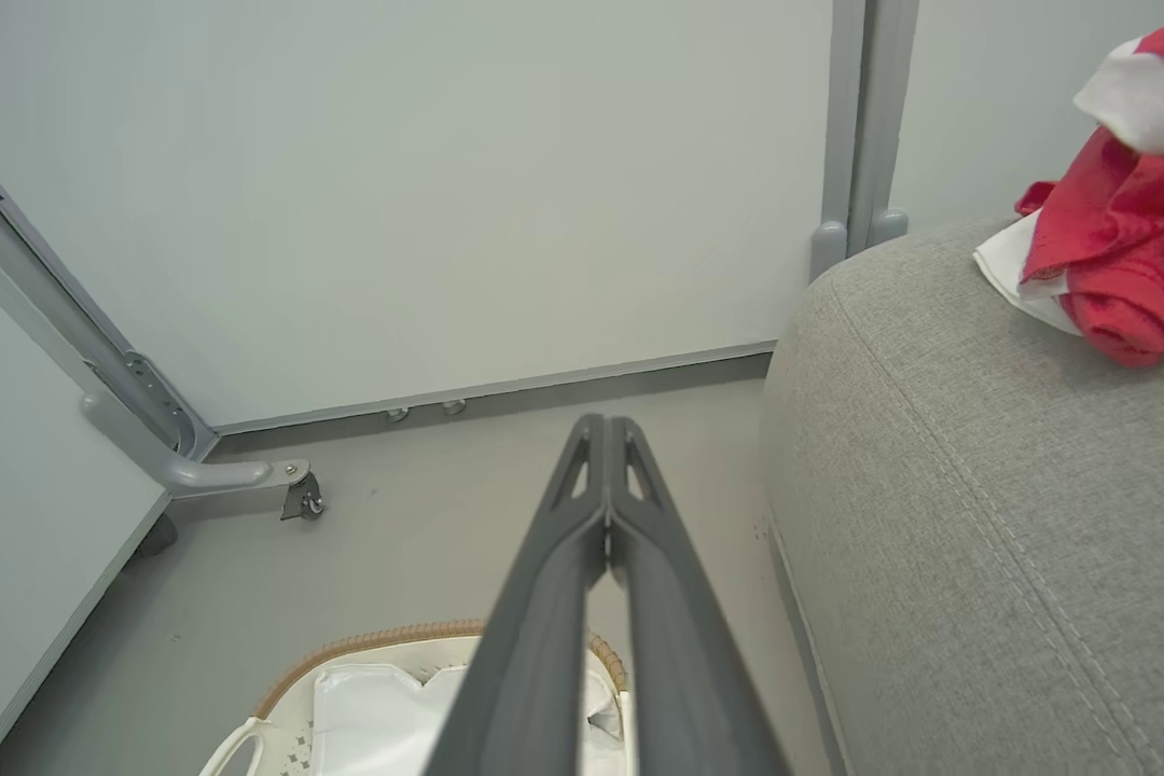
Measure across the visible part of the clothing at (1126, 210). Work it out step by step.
True size ≈ 12.9 cm
Endpoints: (1126, 43), (1126, 364)
Size in the image = 364 - 43 = 321 px
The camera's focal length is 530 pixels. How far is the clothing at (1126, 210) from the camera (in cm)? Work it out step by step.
Distance = focal length × true size / size in the image = 530 × 12.9 / 321 = 21.3 cm
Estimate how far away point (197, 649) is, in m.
0.663
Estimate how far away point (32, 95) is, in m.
0.543
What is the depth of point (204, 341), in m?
0.762
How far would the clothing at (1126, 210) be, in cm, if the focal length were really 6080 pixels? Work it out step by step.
Distance = focal length × true size / size in the image = 6080 × 12.9 / 321 = 244.3 cm
